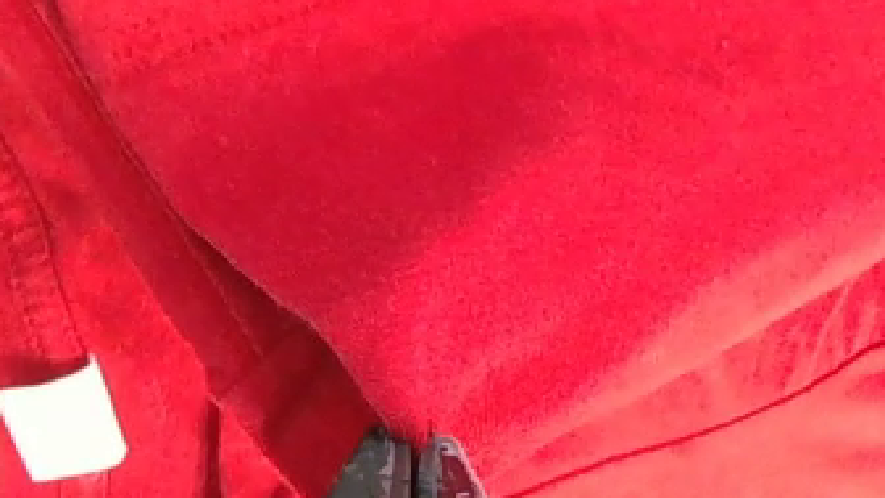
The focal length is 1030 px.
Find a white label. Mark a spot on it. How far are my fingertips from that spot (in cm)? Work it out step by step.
Where the fingertips would meet: pixel (417, 454), depth ≈ 14.9 cm
White label: pixel (61, 422), depth ≈ 21.8 cm
Ahead = object depth − fingertip depth = 21.8 − 14.9 = 6.9 cm
Right of the fingertips ≈ -7.6 cm
Down from the fingertips ≈ 0.2 cm
Straight-line distance = √(ahead² + right² + down²) = √(6.9² + (-7.6)² + 0.2²) = 10.3 cm
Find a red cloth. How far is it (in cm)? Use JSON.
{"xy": [717, 119], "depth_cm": 19.7}
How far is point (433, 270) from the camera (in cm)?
16.6
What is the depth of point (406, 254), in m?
0.167
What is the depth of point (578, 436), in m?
0.269
